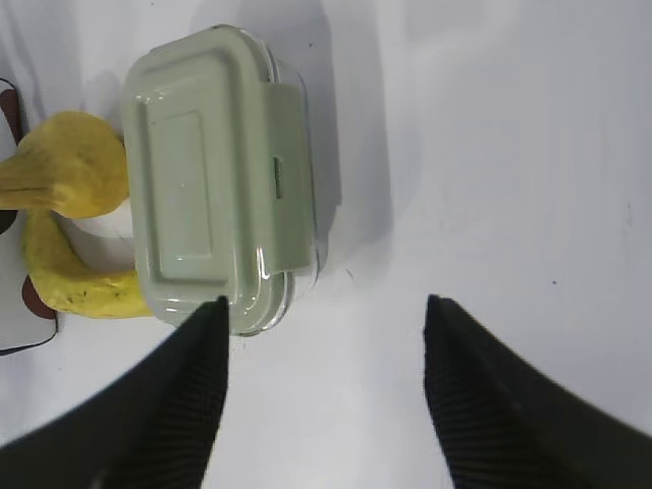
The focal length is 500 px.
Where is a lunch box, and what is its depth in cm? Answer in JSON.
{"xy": [220, 173], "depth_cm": 22.8}
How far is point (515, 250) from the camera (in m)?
0.215
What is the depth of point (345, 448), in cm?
27.4
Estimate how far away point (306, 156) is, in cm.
23.8
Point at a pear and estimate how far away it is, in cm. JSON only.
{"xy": [66, 169], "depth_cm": 31.9}
